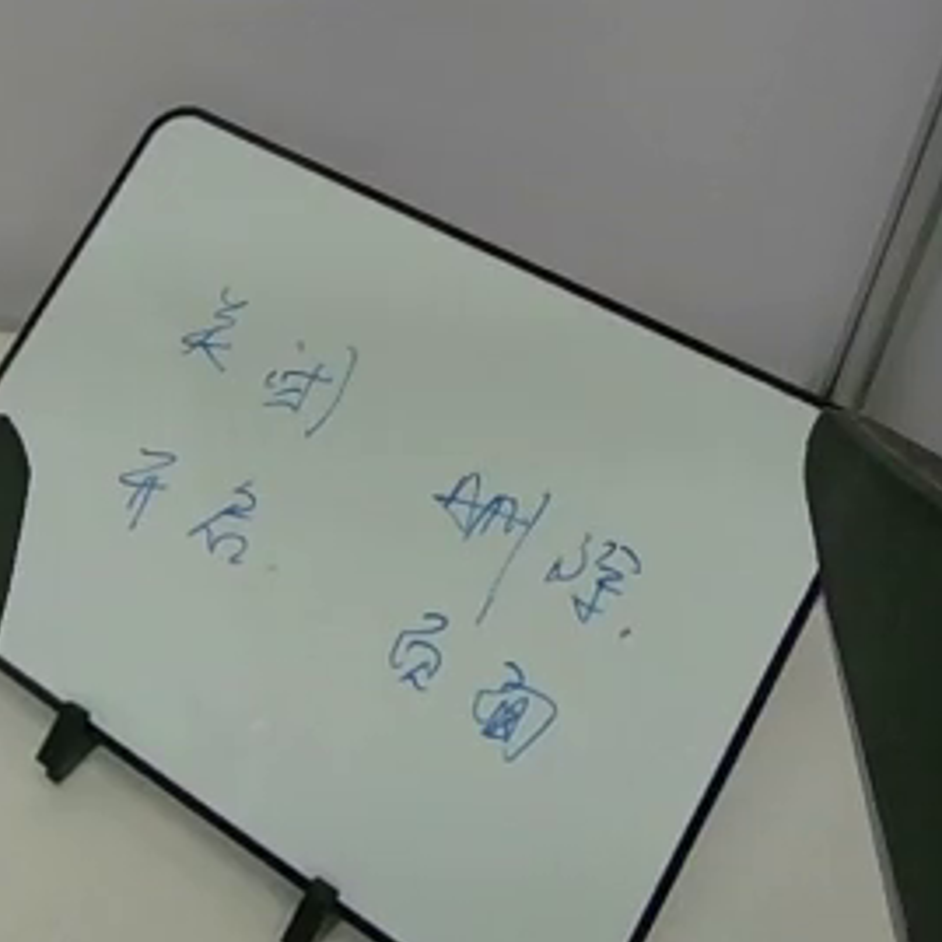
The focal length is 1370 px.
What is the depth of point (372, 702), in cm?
61.3
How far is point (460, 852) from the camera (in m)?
0.583
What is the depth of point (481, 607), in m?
0.615
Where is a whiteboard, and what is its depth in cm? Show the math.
Location: (421, 551)
Edges: (232, 831), (516, 264)
Size in pixels = √((516 − 232)² + (831 − 264)²) = 634 px
Physical size ≈ 29.1 cm
Depth = focal length × physical size / size in pixels = 1370 × 29.1 / 634 = 62.9 cm
